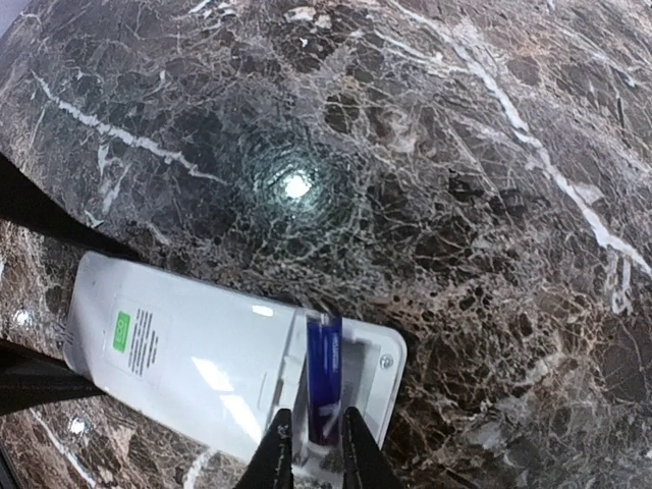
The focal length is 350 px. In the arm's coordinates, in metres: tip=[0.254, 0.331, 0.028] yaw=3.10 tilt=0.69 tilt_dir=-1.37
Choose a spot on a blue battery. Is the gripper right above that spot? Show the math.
Blue battery: pixel (324, 328)
Spot straight below the gripper: (319, 419)
Gap right in the picture ≈ 0.003 m
Gap up in the picture ≈ 0.028 m
Picture right, in the arm's axes = (cos(yaw), sin(yaw)) = (cos(3.10), sin(3.10)) = (-0.999, 0.042)
Picture up, in the arm's axes = (-sin(yaw), cos(yaw)) = (-0.042, -0.999)
Move = gap right × picture right + gap up × picture up = 0.003 × (-0.999, 0.042) + 0.028 × (-0.042, -0.999) = (-0.004, -0.028) m
New position = tip + move = (0.254, 0.331) + (-0.004, -0.028) = (0.250, 0.303) m
Distance to move = √((-0.004)² + (-0.028)²) = 0.028 m
Lined up (within 0.02 m)? 0.028 ≥ 0.02, so no
